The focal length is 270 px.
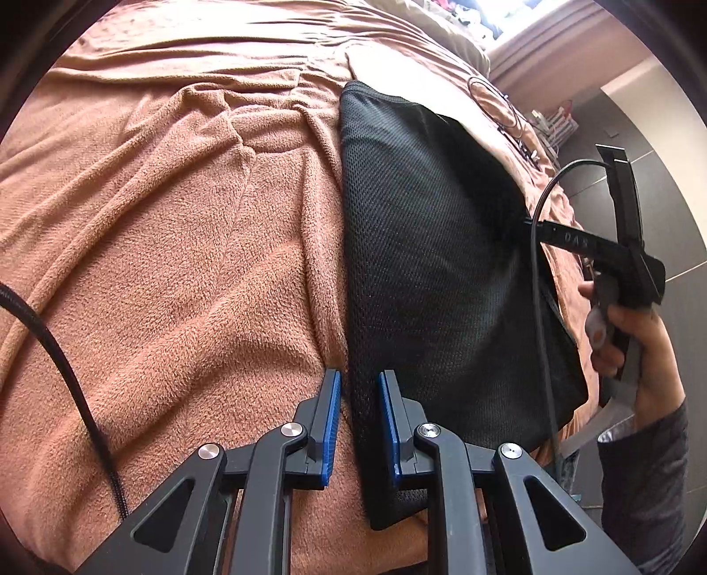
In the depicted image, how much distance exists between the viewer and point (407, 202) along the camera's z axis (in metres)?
0.161

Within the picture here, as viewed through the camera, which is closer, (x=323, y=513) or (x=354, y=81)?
(x=323, y=513)

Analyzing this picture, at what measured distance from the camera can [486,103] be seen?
48.3 cm

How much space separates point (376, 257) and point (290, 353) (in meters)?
0.063

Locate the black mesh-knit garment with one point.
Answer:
[424,248]

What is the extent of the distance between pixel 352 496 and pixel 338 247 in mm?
119

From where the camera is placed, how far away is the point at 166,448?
0.072 meters

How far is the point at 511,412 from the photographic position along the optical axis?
0.531 feet

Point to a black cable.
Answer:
(58, 354)

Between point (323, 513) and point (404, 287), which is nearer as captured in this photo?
point (323, 513)

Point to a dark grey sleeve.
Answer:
(650, 478)

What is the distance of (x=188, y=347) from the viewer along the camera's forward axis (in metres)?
0.085

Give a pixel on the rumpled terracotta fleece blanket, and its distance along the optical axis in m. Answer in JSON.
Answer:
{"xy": [168, 248], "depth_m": 0.094}

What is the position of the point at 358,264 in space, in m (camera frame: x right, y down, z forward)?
(0.001, -0.021, 0.130)

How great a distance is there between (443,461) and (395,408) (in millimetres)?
30

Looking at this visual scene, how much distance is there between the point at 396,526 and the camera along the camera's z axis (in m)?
0.101

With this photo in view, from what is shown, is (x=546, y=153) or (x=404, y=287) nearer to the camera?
(x=404, y=287)

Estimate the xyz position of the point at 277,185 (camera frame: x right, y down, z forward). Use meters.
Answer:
(-0.041, -0.065, 0.130)

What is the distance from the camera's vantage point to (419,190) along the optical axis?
6.72 inches

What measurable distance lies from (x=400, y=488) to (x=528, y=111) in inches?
79.37

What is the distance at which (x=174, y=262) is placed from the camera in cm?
9.4
